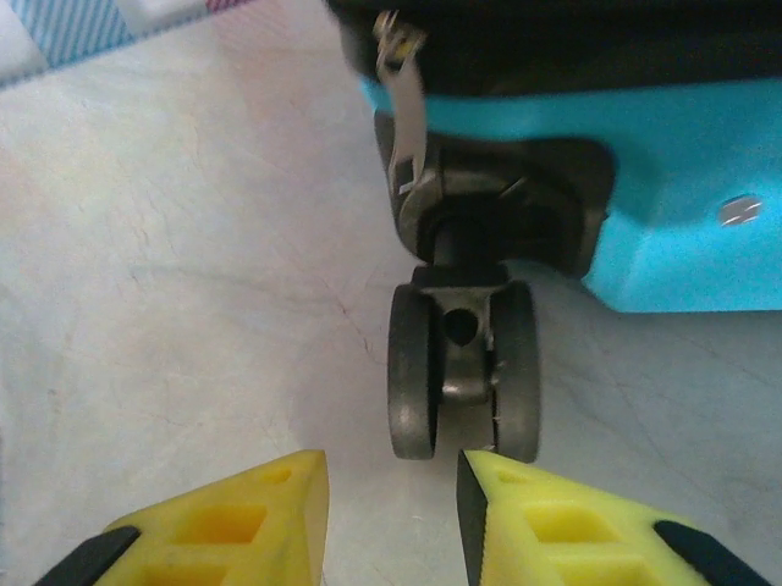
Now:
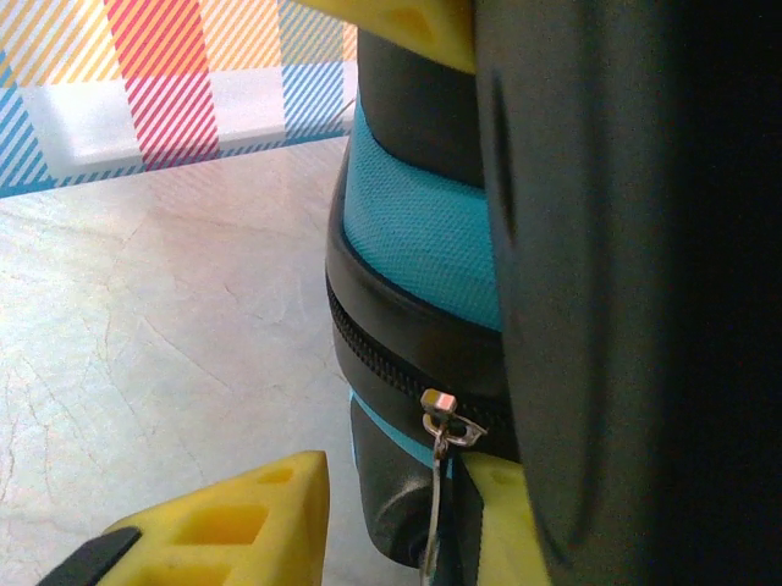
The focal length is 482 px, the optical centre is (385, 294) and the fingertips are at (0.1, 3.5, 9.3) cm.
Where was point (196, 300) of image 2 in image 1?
[266, 115]
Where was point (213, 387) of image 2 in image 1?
[288, 185]
